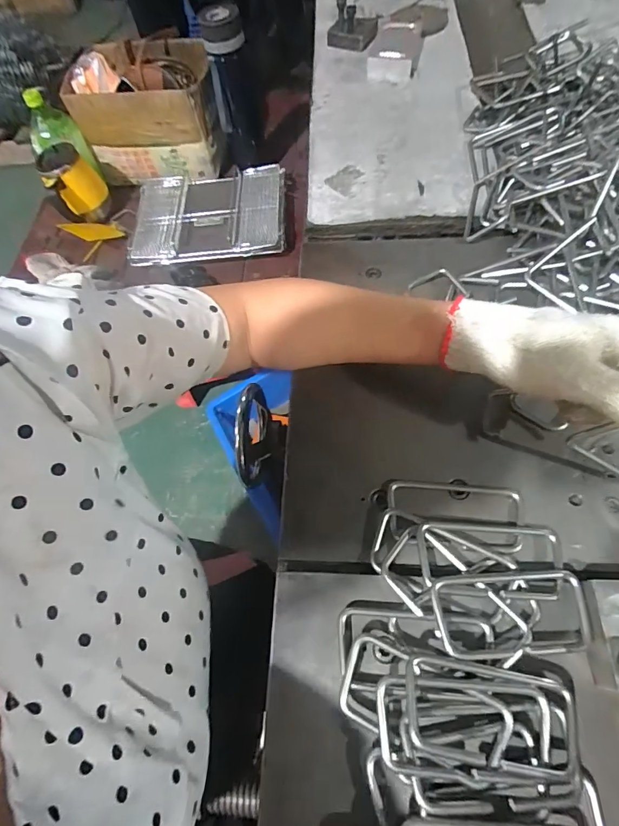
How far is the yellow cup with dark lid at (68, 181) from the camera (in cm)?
89.2
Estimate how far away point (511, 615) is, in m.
0.286
